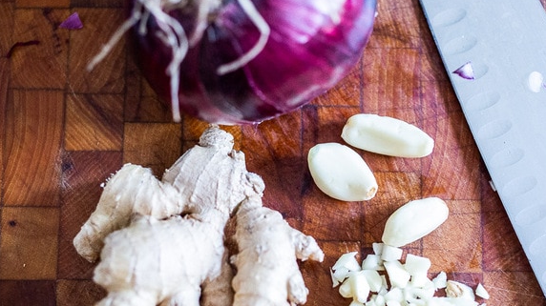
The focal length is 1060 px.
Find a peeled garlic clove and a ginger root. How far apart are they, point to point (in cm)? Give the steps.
Peeled garlic clove: at (387, 136), depth: about 39.0 cm
Ginger root: at (190, 262), depth: about 35.5 cm
Gap across the image: about 8.1 cm
Depth gap = 39.0 - 35.5 = 3.5 cm
Total distance = sqrt(gap across the image^2 + depth gap^2) = sqrt(8.1^2 + 3.5^2) = 8.8 cm
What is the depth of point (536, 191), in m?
0.385
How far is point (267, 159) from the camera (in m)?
0.395
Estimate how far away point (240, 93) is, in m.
0.345
